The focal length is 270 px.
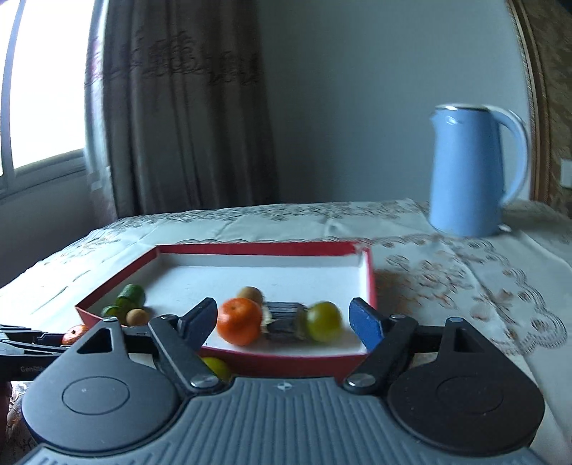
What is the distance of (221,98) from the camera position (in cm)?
115.0

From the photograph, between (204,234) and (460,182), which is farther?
(204,234)

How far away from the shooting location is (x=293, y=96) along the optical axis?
1.201 meters

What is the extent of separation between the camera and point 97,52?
2.074 ft

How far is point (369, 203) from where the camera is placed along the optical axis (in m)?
0.624

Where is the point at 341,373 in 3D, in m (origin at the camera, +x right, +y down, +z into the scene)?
(0.040, 0.095, 0.168)

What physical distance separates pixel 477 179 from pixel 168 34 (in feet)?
3.873

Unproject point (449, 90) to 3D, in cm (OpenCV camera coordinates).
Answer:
(67.5, -60.6, 81.5)

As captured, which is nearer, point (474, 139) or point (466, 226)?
point (474, 139)

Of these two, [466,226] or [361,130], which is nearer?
[466,226]

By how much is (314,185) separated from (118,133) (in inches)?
36.15

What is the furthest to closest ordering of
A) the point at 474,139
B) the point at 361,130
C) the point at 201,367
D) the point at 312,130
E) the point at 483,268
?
1. the point at 312,130
2. the point at 361,130
3. the point at 474,139
4. the point at 483,268
5. the point at 201,367

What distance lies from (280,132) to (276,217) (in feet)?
2.891

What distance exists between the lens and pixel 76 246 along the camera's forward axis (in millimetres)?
576

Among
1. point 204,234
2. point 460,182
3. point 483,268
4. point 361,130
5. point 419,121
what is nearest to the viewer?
point 483,268

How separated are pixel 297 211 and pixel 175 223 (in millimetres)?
301

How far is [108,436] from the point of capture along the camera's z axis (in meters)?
0.033

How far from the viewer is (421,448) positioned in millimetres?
33

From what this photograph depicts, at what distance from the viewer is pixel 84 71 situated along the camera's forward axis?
0.681m

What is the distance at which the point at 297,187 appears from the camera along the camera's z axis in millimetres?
1365

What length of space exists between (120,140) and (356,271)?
2.893 ft

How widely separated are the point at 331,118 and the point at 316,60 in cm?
31.5

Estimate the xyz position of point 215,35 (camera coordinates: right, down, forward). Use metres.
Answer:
(-0.339, -1.005, 1.016)
